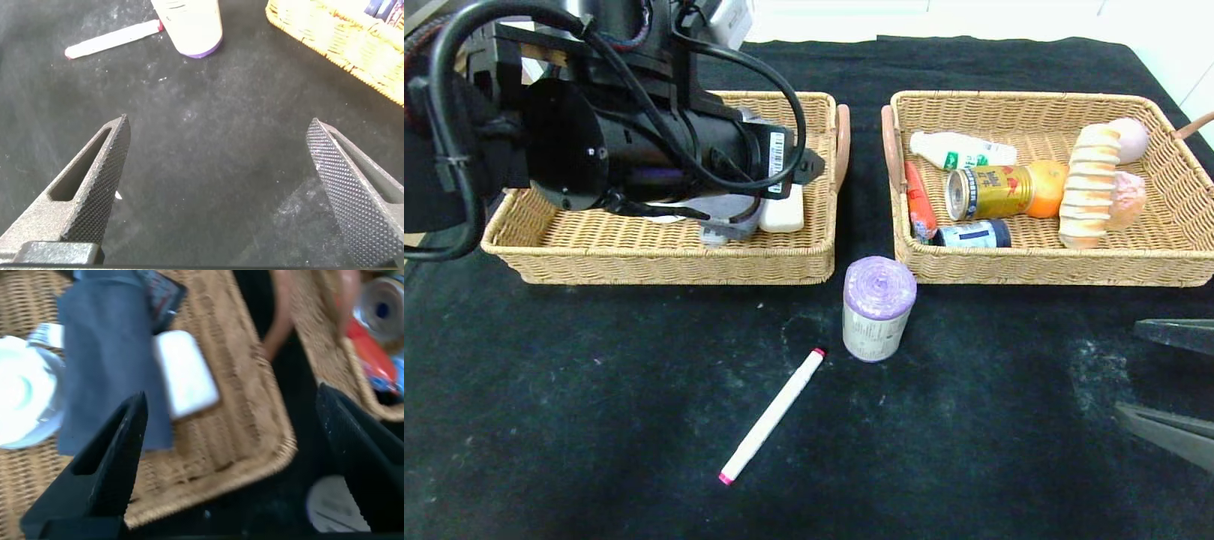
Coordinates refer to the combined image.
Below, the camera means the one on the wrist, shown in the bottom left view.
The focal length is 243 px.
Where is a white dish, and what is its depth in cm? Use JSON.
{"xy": [11, 391], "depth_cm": 22.4}
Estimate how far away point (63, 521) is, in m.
0.062
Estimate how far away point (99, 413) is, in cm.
19.9
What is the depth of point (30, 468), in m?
0.232
